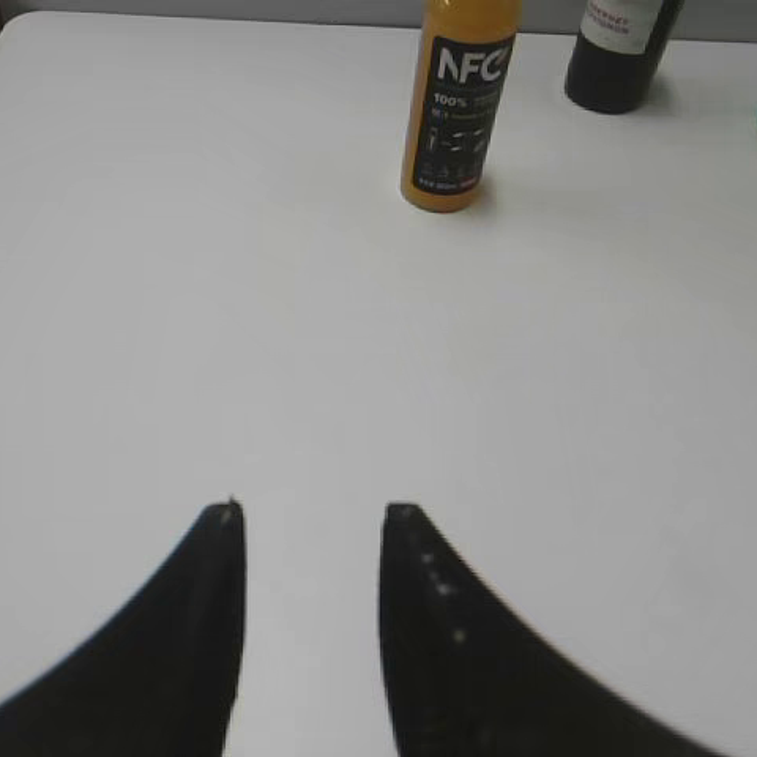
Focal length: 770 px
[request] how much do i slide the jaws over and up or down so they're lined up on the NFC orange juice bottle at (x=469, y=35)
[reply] right 3.4 in, then up 3.5 in
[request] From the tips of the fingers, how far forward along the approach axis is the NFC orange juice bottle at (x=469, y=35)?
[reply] 13.9 in
